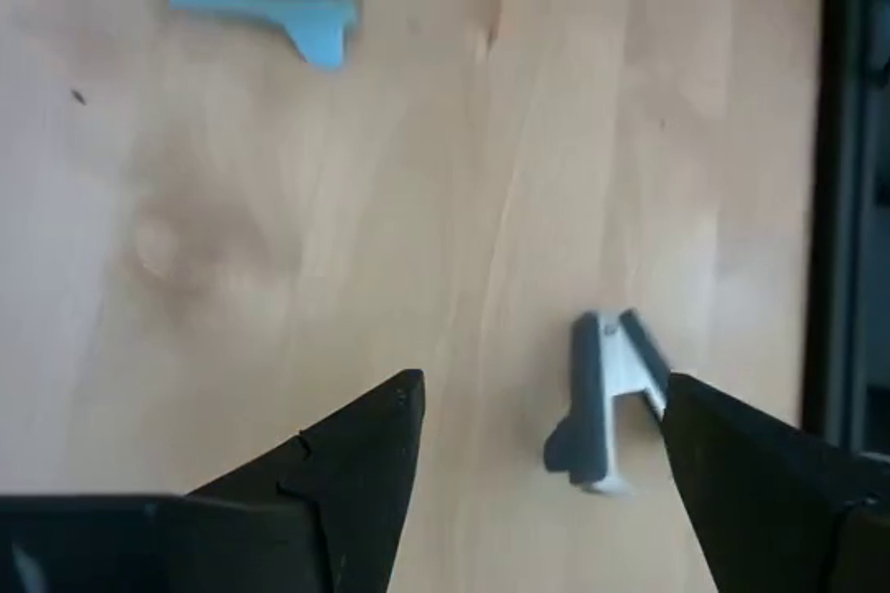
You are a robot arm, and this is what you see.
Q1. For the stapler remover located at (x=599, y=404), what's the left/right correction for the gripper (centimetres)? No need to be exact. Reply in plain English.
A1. I need to move sideways to line up with the stapler remover located at (x=599, y=404), and the move is 2 cm to the right.

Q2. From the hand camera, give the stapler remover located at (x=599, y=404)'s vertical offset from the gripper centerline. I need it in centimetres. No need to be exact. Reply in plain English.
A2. In the tool frame, the up-or-down offset from the tool line to the stapler remover located at (x=599, y=404) is 3 cm down.

